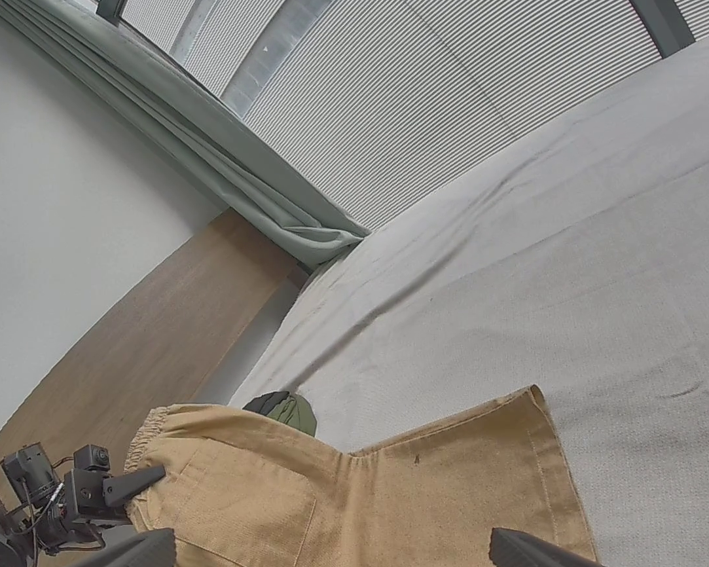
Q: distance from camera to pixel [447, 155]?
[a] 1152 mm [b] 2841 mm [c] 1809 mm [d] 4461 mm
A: a
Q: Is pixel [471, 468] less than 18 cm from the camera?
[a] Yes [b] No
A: b
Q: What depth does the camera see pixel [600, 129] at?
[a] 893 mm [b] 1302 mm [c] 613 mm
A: c
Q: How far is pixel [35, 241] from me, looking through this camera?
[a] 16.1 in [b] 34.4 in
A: b
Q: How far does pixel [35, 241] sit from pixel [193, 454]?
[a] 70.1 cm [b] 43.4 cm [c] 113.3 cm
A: c
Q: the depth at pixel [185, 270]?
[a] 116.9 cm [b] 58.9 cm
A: a
